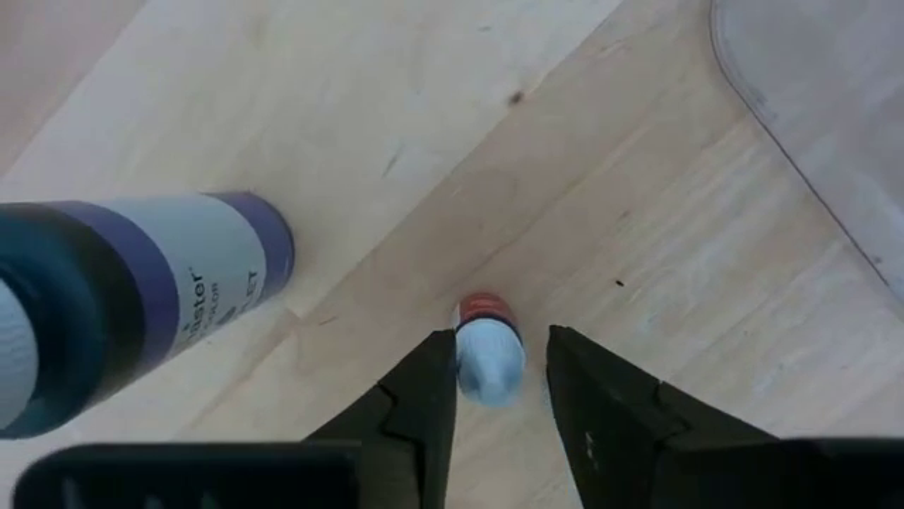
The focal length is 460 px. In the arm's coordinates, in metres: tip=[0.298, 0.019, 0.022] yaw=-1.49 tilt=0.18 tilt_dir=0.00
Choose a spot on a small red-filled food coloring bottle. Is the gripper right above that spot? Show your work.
Small red-filled food coloring bottle: at (490, 344)
Spot straight below the gripper: (498, 338)
Gap right in the image: about -0.002 m
Gap up in the image: about 0.002 m
Image right, in the arm's axes = (cos(yaw), sin(yaw)) = (cos(-1.49), sin(-1.49)) = (0.081, -0.997)
Image up, in the arm's axes = (-sin(yaw), cos(yaw)) = (0.997, 0.081)
Move = gap right * image right + gap up * image up = -0.002 * (0.081, -0.997) + 0.002 * (0.997, 0.081) = (0.002, 0.002) m
Target = tip + move = (0.298, 0.019) + (0.002, 0.002) = (0.300, 0.021) m
Length of the move = sqrt(0.002^2 + 0.002^2) = 0.003 m
Lined up (within 0.02 m)? 0.003 < 0.02, so yes
